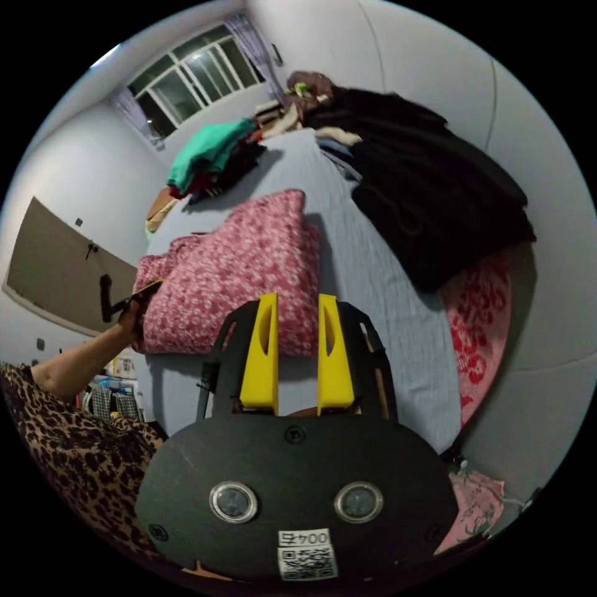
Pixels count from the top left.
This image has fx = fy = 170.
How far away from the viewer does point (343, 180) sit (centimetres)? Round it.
36
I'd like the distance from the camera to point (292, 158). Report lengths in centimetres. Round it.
46
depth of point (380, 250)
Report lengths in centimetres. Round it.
28
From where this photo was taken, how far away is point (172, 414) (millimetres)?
307
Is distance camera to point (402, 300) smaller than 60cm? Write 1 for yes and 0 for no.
1
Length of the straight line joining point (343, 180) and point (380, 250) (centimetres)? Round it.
23
